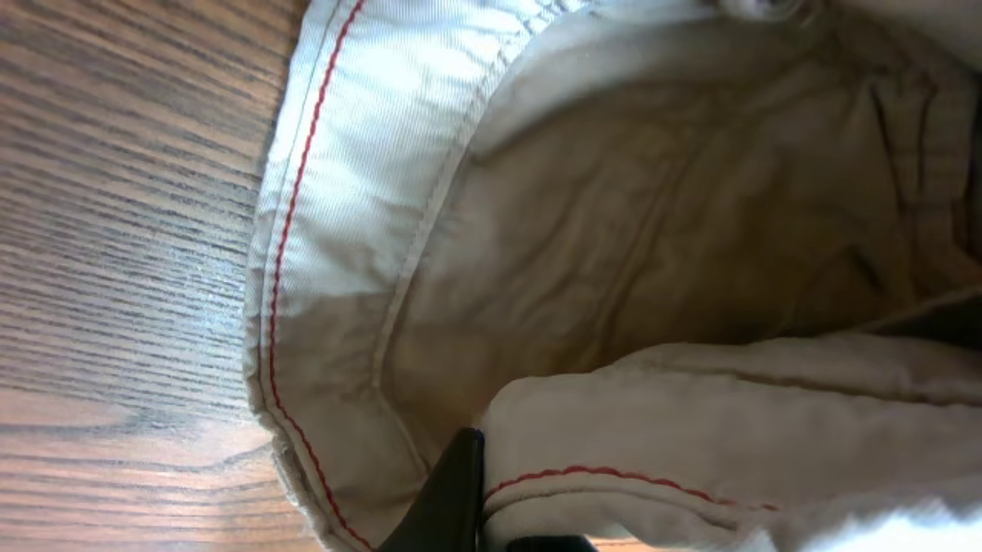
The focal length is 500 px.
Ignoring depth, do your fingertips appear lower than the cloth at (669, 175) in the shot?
yes
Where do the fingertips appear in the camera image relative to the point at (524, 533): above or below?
above
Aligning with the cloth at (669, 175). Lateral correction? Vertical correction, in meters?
0.047 m to the right and 0.039 m up
